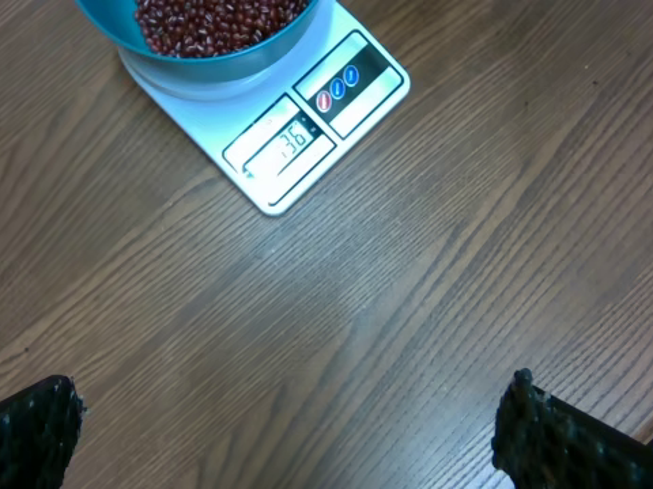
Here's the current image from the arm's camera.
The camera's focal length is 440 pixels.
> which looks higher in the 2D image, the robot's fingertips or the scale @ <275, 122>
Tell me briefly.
In the 2D image, the scale @ <275, 122> appears higher than the robot's fingertips.
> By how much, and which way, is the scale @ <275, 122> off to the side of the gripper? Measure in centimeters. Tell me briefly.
The side offset from the fingertips to the scale @ <275, 122> works out to 1.4 cm left.
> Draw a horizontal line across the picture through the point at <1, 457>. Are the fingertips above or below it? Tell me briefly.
In the picture, the fingertips are above the point at <1, 457>.
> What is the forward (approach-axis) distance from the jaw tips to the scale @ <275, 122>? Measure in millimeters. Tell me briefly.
The gripper's remaining advance to be level with the scale @ <275, 122> is 264 mm.
